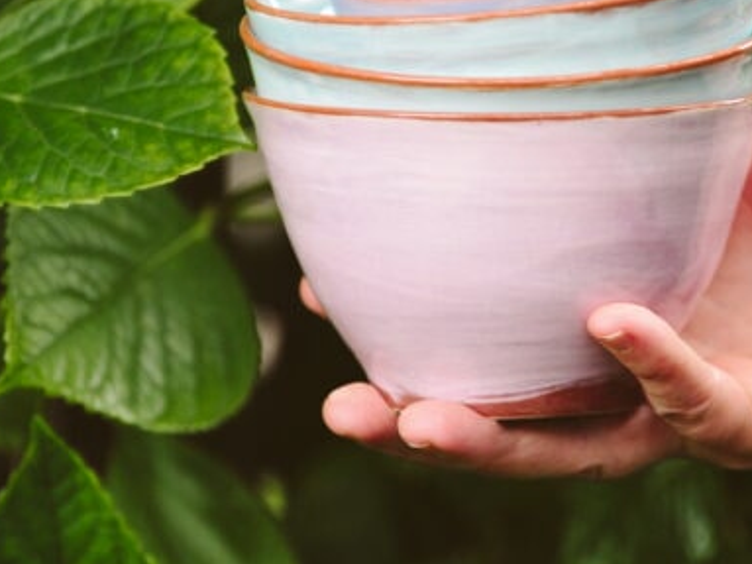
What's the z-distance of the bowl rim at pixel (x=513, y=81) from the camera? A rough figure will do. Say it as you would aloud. fifty-three centimetres
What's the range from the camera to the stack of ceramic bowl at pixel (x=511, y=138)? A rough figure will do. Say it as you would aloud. fifty-four centimetres
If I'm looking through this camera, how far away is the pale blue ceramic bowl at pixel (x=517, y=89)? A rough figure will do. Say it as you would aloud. fifty-four centimetres
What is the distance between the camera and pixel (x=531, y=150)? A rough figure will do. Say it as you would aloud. fifty-four centimetres
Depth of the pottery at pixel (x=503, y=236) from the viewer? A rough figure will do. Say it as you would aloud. fifty-five centimetres
